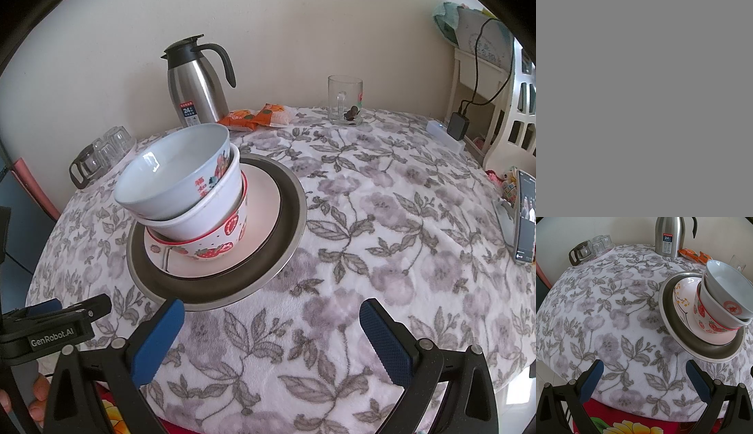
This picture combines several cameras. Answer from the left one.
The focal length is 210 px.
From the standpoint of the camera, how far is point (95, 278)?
282 millimetres

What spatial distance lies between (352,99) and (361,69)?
0.635 feet

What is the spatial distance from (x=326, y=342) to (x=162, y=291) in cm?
17.7

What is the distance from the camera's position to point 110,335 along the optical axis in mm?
211

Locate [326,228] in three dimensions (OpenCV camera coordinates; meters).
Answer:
(0.077, 0.015, 0.272)

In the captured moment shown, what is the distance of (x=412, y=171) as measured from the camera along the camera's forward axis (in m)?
0.32

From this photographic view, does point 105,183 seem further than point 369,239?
Yes

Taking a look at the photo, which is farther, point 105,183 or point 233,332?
point 105,183

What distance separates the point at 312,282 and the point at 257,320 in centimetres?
7.6

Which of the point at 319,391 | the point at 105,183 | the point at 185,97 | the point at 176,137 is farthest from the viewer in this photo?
the point at 105,183

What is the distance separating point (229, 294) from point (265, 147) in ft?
1.07

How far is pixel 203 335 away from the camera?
0.20m

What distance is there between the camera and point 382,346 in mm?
71

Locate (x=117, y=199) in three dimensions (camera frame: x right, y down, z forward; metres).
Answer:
(-0.119, -0.017, 0.136)

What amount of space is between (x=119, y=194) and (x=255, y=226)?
139mm

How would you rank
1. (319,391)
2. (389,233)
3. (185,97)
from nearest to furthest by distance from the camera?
(319,391)
(389,233)
(185,97)

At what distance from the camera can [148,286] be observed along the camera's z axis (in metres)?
0.19

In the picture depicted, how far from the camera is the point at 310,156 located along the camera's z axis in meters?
0.38

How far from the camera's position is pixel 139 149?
0.58m

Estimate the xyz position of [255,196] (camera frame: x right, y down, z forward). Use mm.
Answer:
(-15, -25, 251)

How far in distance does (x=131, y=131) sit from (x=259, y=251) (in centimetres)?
75.9

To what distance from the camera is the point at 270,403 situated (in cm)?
14.7

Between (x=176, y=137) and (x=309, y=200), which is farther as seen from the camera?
(x=309, y=200)
